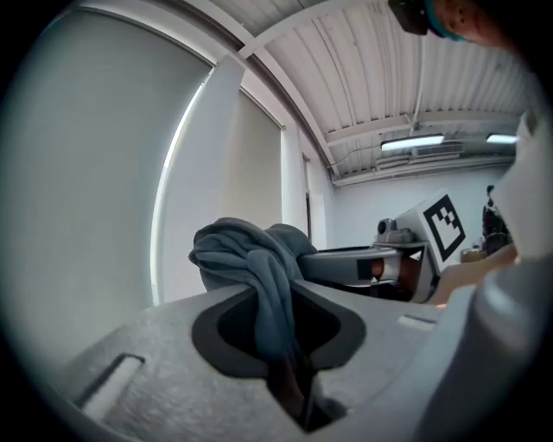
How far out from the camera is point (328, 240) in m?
1.99

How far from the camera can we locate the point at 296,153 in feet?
4.32

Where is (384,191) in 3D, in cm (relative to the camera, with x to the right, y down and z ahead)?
(262.9, -63.9, 263.4)

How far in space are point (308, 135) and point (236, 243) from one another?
2170 mm

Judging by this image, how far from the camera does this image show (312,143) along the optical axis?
6.196 feet

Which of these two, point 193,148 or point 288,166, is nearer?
point 193,148

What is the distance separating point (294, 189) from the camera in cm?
127.0

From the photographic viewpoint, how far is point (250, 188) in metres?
0.93

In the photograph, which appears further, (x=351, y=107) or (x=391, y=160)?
(x=391, y=160)

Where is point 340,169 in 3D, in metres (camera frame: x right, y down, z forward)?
(1.633, -1.230, 3.061)

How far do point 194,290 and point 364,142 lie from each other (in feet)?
9.94

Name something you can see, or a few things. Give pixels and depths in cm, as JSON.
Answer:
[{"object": "cloth", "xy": [260, 277], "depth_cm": 9.0}]

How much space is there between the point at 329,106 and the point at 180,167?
6.514 feet

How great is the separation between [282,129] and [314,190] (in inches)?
41.71

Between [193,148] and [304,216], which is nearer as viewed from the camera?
[193,148]

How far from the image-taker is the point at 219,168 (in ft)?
1.78

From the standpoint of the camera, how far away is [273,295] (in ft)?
0.28

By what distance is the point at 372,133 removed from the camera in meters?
1.52
